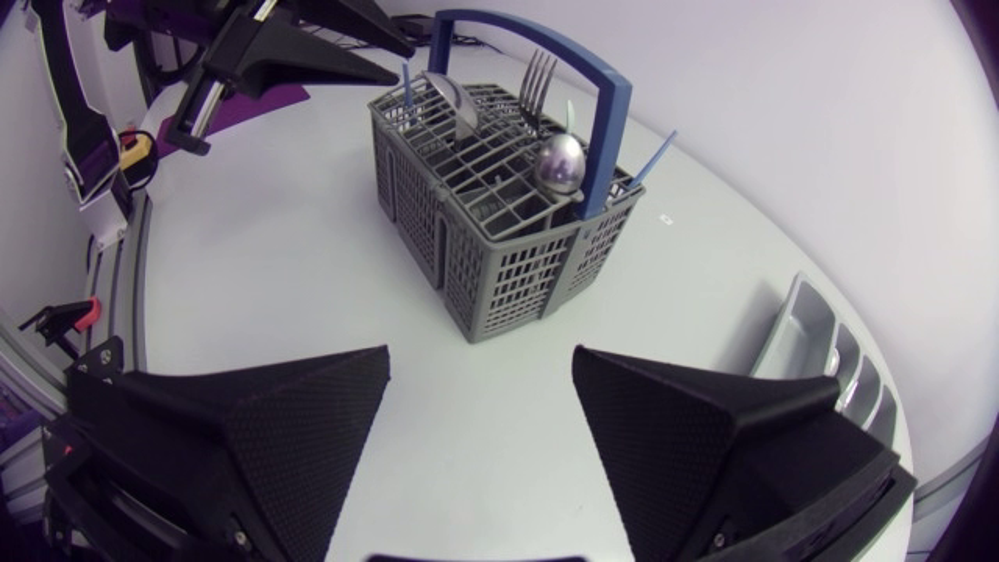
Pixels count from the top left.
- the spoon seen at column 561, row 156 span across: 1.1 in
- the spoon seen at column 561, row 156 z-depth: 7.3 in
